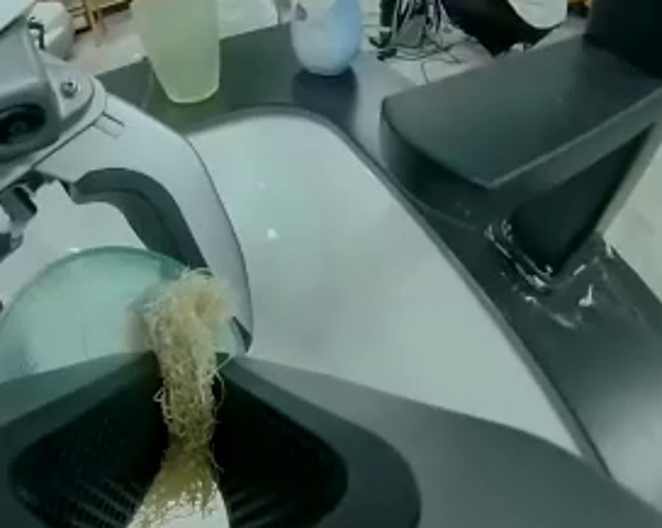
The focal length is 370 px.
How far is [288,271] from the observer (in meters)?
0.24

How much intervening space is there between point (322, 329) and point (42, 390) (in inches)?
6.42

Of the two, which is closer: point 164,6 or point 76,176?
point 76,176

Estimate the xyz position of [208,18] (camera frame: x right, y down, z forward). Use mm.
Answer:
(-94, -211, 259)

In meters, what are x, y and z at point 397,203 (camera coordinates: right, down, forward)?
(0.047, -0.041, 0.264)

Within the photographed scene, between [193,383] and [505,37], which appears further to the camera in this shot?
[505,37]

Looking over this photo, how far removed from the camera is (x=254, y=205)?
0.27 meters

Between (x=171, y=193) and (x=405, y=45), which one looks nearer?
(x=171, y=193)

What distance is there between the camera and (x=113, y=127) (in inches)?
4.16

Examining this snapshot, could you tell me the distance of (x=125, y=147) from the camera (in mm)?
109

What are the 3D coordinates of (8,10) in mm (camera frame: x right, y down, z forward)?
(-80, -64, 55)

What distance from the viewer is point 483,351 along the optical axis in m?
0.21

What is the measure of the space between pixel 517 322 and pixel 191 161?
0.593 ft

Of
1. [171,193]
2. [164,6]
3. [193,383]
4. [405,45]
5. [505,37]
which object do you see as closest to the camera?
[193,383]

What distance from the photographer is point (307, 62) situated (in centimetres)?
32.5

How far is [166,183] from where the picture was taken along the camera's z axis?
4.75 inches

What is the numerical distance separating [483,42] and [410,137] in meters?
2.16

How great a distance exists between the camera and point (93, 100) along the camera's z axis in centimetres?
9.8

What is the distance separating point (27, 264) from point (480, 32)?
2153 mm

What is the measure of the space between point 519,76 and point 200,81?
0.28 m

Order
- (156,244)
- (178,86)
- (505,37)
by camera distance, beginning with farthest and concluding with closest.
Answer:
(505,37) → (178,86) → (156,244)

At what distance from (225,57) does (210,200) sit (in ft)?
1.06

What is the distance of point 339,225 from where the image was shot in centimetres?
25.8
